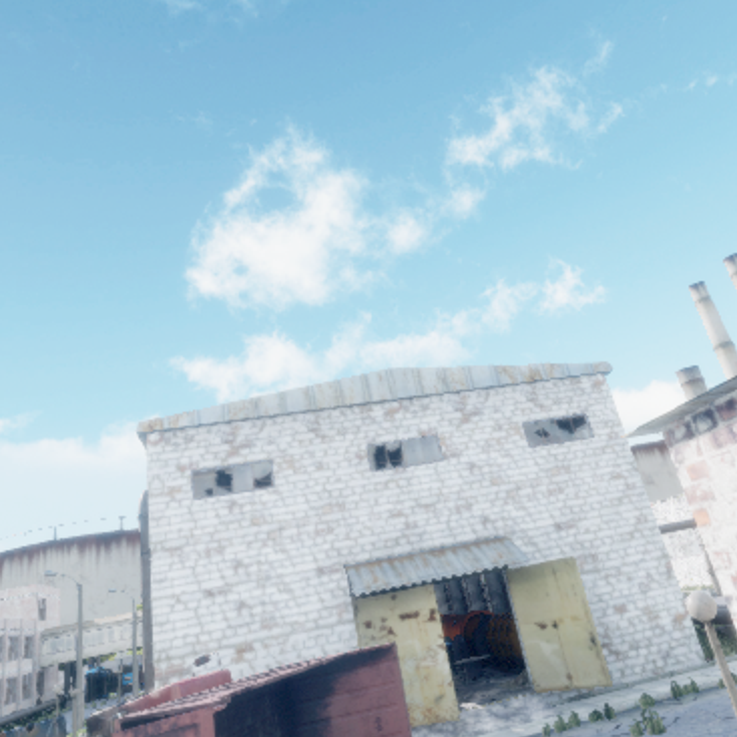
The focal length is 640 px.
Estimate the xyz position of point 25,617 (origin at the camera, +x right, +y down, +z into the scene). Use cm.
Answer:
(-3592, 2585, 7043)

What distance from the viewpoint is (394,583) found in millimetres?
21772

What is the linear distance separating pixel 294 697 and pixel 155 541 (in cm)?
917

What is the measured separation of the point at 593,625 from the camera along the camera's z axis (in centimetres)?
2167

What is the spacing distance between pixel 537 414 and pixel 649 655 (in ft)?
29.9

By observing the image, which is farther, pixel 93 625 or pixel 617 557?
pixel 93 625

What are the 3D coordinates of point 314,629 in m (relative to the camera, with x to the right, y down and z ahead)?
(-1.79, 8.59, 22.31)

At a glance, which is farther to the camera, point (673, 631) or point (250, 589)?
point (673, 631)

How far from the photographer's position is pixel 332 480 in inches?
950

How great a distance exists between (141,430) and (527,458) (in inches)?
573

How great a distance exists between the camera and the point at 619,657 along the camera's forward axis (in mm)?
23508

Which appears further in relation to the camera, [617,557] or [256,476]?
[256,476]

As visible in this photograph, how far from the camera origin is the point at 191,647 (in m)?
21.6

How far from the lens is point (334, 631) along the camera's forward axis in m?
22.4

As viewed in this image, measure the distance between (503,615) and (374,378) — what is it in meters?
13.8

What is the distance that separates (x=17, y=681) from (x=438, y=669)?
59.2 m

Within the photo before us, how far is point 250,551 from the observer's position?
900 inches

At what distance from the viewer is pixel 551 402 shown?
26.6 m

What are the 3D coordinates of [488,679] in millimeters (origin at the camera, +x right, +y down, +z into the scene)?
(4964, 12714, 27856)

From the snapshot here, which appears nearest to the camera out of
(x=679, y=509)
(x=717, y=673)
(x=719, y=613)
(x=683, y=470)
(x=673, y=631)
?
(x=683, y=470)

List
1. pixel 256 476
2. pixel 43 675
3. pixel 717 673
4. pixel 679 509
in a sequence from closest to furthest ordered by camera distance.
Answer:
1. pixel 717 673
2. pixel 256 476
3. pixel 679 509
4. pixel 43 675

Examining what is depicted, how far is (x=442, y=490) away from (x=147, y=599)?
13107 millimetres

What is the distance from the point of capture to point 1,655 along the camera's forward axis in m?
60.9
